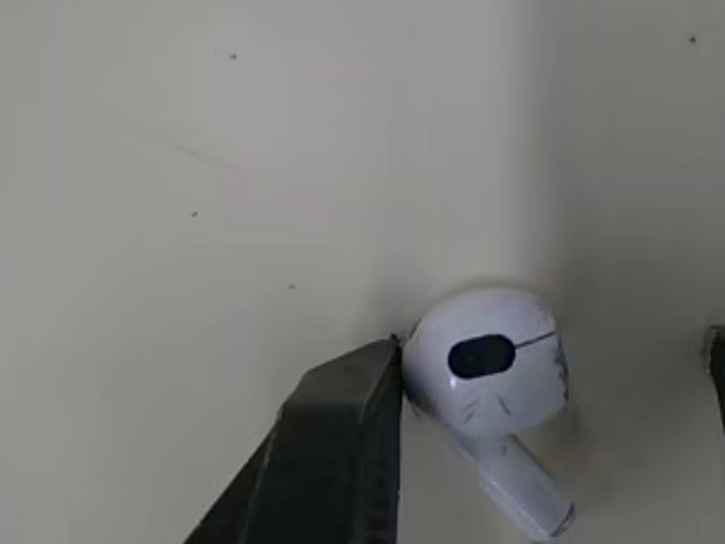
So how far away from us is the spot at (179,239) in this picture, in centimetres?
About 10.1 centimetres from the camera.
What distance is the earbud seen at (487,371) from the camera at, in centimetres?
The depth is 9.4 centimetres.
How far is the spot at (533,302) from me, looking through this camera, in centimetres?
It's 9.6 centimetres away.
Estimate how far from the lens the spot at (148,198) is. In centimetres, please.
About 10.0 centimetres.
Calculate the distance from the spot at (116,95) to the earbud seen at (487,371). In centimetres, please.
It comes to 4.6 centimetres.
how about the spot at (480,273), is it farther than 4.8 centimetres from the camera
Yes
